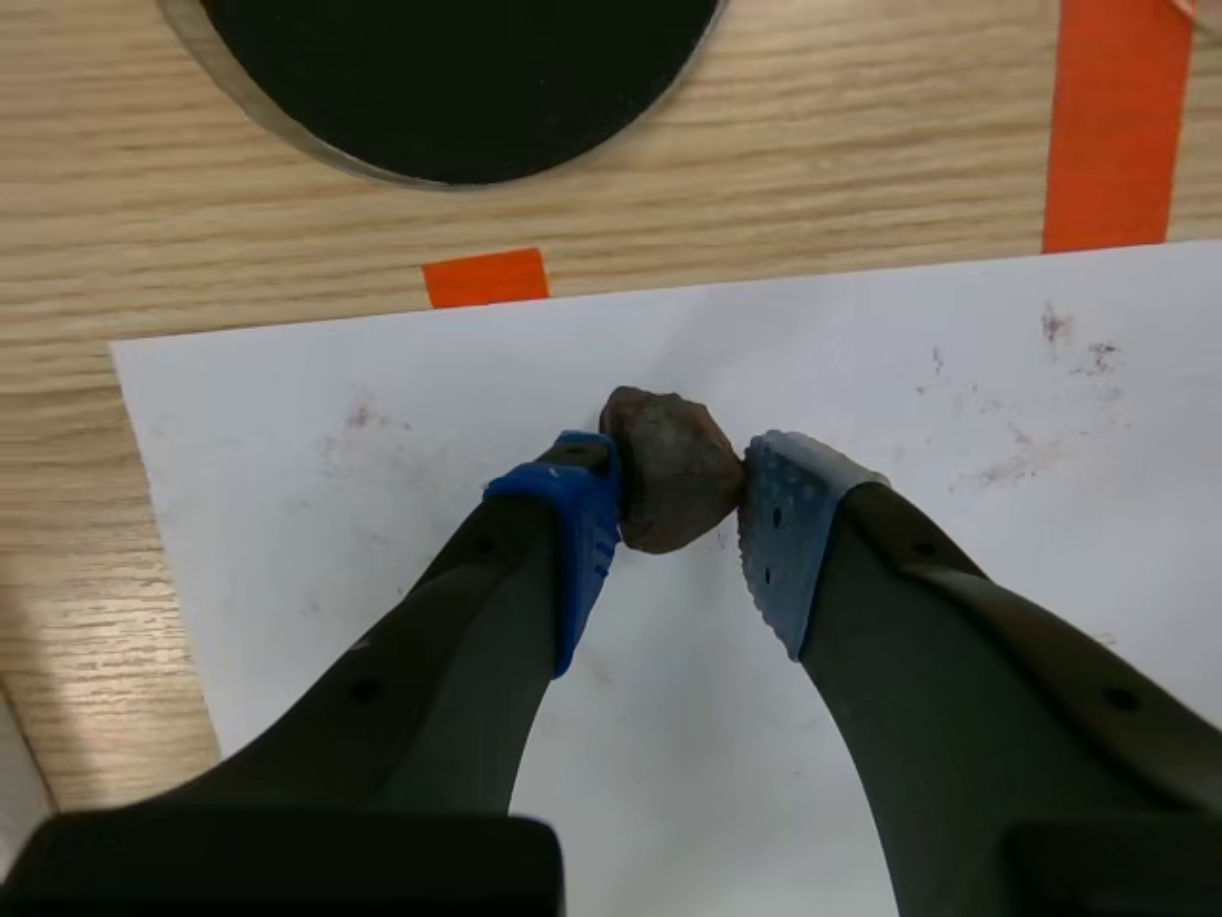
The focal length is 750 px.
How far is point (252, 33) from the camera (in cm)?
11.1
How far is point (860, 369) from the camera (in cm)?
13.0
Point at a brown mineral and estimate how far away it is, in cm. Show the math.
Position in the image: (669, 474)
Edge pixels: (660, 394), (690, 542)
Span in pixels = √((690 - 660)² + (542 - 394)²) = 151 px
True span ≈ 2.9 cm
Distance from the camera = focal length · true span / span in pixels = 750 · 2.9 / 151 = 14.4 cm
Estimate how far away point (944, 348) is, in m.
0.13
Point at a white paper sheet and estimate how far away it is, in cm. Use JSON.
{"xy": [953, 383], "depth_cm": 13.0}
